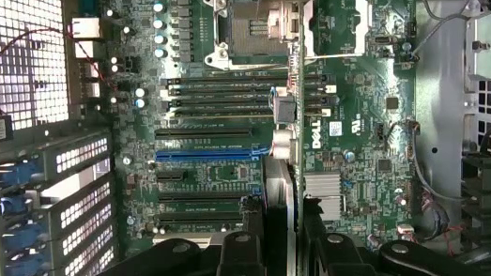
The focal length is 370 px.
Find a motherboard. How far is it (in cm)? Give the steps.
Pixel: (200, 69)
Edges: (110, 94), (414, 83)
Size in the image = √((414 − 110)² + (94 − 83)²) = 304 px
True size ≈ 28.3 cm
Depth = focal length × true size / size in the image = 370 × 28.3 / 304 = 34.4 cm
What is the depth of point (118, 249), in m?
0.36
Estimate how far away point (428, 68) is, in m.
0.35
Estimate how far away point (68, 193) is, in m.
0.27
